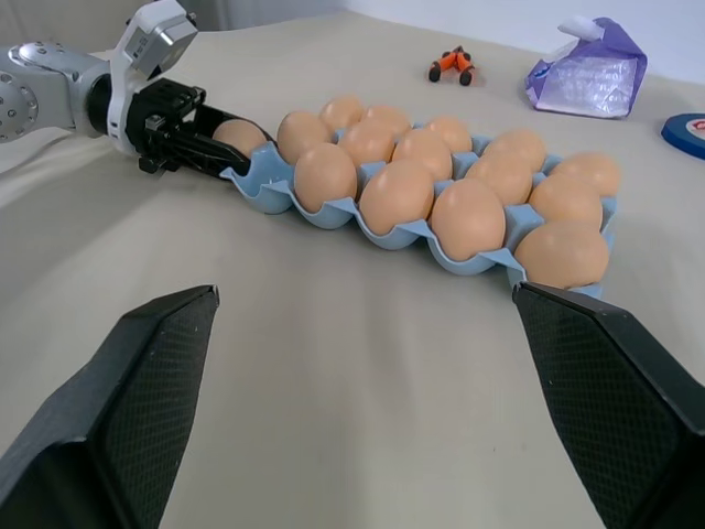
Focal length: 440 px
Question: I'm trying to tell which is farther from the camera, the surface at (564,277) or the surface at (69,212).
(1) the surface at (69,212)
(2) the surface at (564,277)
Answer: 1

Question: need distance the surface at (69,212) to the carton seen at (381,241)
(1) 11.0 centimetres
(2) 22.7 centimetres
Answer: 2

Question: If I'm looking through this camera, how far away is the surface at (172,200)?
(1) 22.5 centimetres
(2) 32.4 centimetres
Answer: 2

